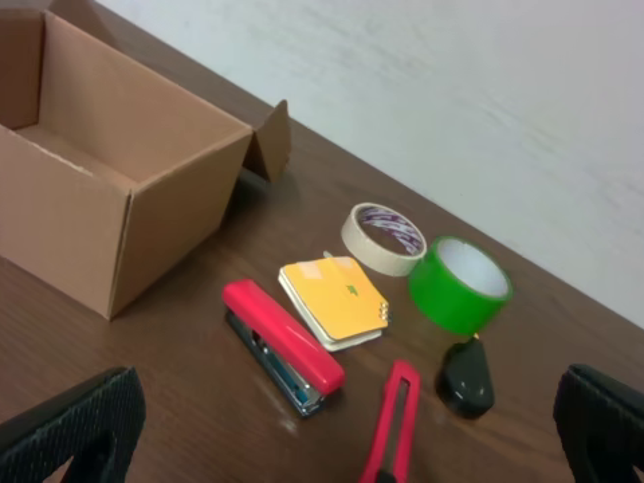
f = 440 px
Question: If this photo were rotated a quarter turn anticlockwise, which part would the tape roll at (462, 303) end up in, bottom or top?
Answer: Top.

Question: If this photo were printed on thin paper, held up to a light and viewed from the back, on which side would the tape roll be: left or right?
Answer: Left.

